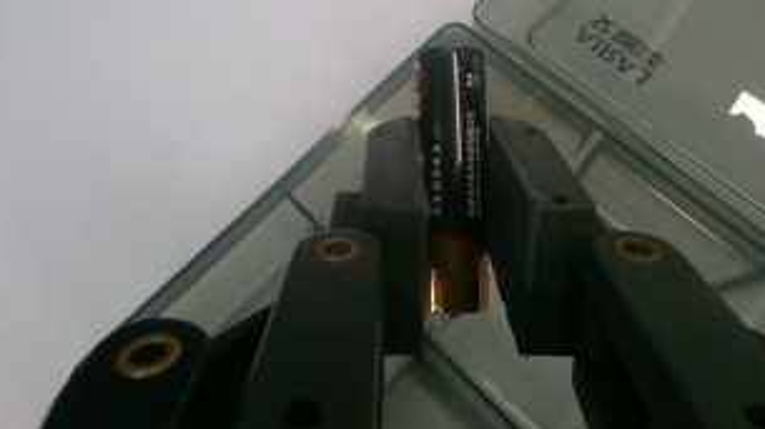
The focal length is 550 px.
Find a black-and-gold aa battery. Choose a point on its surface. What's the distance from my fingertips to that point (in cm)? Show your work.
Where the fingertips would meet: at (443, 171), depth ≈ 11.2 cm
Black-and-gold aa battery: at (450, 74), depth ≈ 9.7 cm
Ahead = object depth - fingertip depth = 9.7 - 11.2 = -1.5 cm
Right of the fingertips ≈ 0.0 cm
Down from the fingertips ≈ -1.8 cm
Total distance = √(ahead² + right² + down²) = √((-1.5)² + 0.0² + (-1.8)²) = 2.3 cm
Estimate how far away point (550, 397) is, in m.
0.145
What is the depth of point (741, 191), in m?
0.161
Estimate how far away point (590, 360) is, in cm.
7.0
